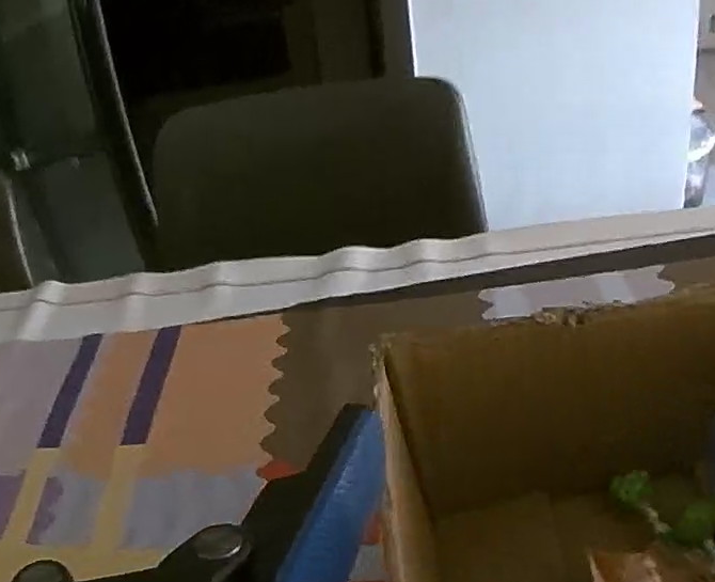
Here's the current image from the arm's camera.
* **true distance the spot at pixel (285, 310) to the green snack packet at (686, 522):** 14.6 inches
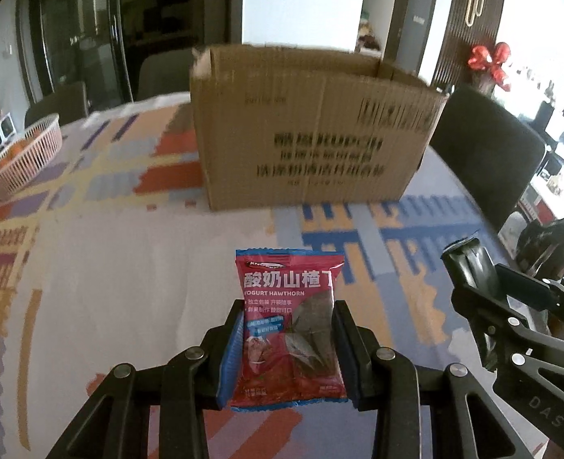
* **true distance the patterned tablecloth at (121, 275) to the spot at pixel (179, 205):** 4.1 inches
